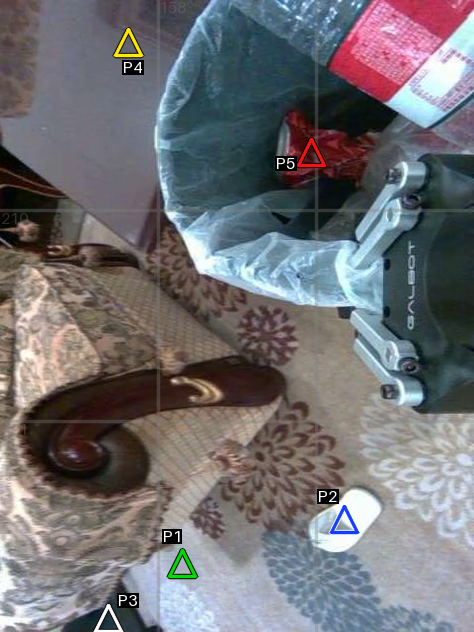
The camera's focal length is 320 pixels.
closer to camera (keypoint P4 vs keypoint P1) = keypoint P4
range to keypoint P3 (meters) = 1.88
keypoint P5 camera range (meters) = 0.28
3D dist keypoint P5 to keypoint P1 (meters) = 2.03
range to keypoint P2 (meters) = 1.05
